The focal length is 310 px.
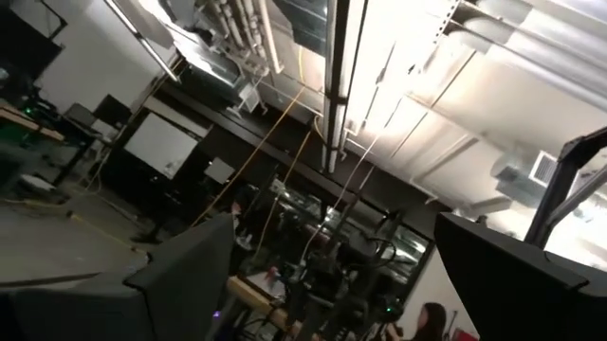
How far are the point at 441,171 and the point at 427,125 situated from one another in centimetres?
103.7

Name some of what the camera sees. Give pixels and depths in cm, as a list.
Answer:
- ceiling (398, 142): 381.8 cm

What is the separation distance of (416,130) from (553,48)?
176.3 centimetres

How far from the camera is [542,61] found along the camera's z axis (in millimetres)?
1660

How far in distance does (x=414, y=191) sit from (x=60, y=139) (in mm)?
4724

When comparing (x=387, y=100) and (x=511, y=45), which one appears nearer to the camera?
(x=511, y=45)

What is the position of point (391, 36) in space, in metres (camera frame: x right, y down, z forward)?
(0.611, -0.989, 2.208)

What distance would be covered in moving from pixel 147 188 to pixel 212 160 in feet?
3.832

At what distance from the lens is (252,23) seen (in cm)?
321.9

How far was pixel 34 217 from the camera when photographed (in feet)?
10.367

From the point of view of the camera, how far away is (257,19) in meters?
3.133

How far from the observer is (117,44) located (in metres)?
4.388

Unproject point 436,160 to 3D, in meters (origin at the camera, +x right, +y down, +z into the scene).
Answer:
(1.599, -0.158, 3.767)

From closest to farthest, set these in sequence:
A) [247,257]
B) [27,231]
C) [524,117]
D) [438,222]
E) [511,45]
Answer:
1. [438,222]
2. [511,45]
3. [524,117]
4. [27,231]
5. [247,257]

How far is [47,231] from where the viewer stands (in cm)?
305.8

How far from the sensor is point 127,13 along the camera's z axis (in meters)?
3.851

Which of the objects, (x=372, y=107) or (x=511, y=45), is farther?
(x=372, y=107)

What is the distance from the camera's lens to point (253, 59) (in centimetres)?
385.2
